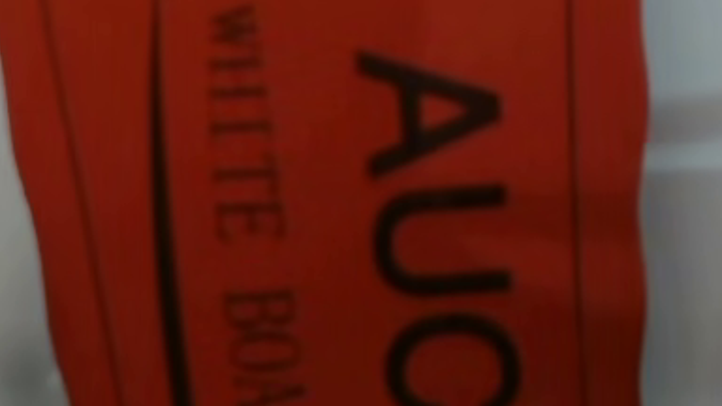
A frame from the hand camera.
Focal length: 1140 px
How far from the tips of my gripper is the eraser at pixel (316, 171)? approximately 2.9 centimetres
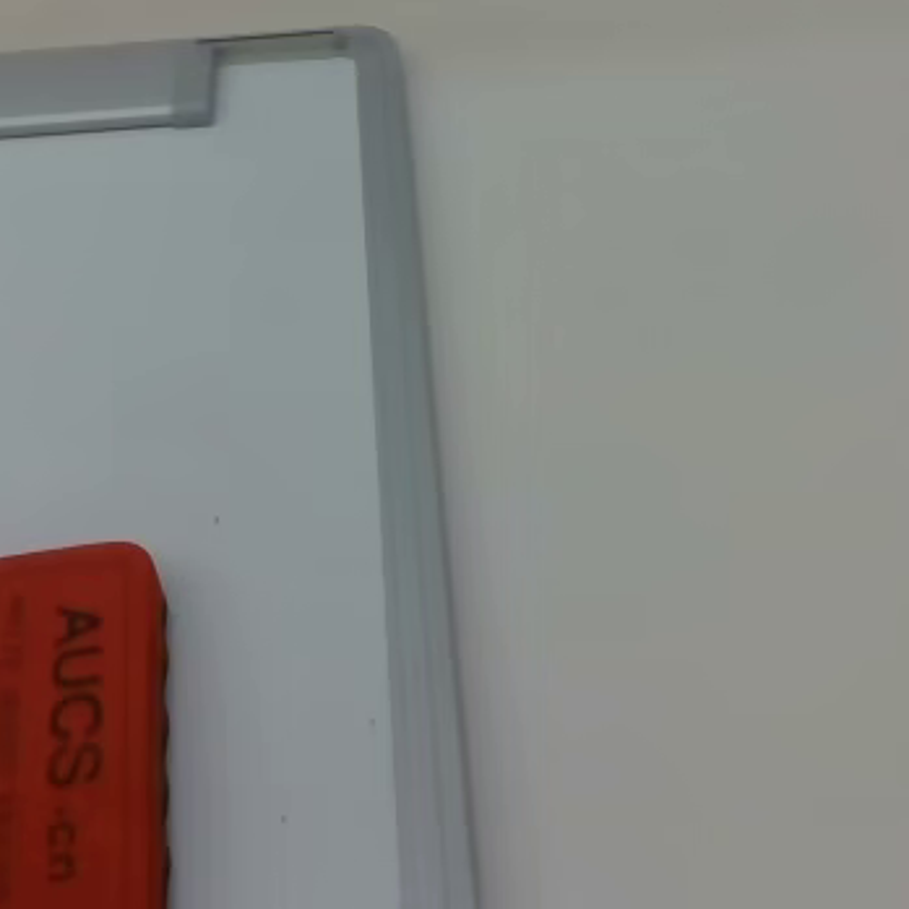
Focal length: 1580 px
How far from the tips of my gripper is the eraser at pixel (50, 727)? approximately 29.0 centimetres
